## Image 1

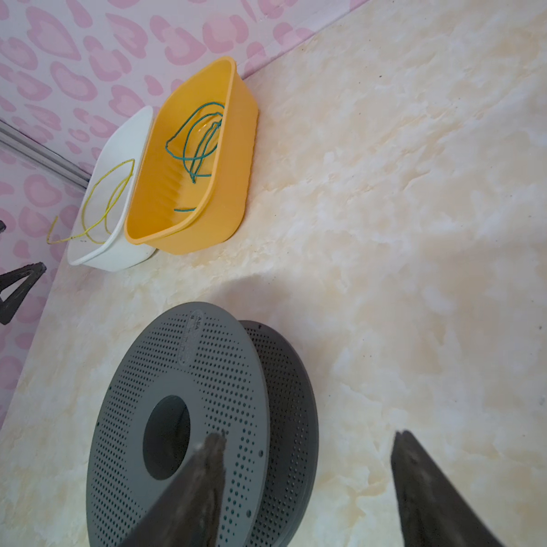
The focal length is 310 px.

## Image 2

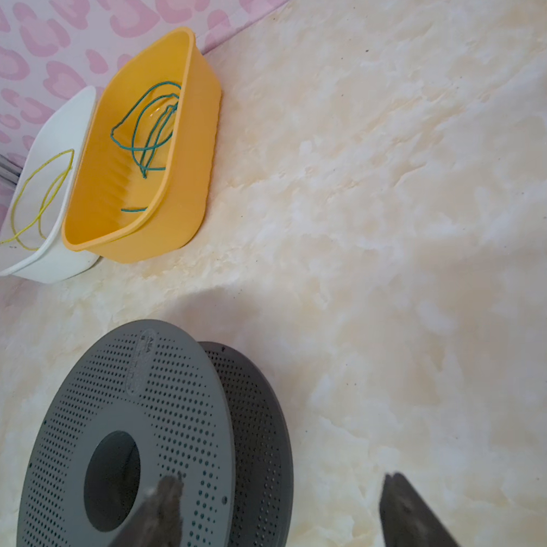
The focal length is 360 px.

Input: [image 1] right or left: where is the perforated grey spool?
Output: Left.
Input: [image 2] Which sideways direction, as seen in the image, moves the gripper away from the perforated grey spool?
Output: Right.
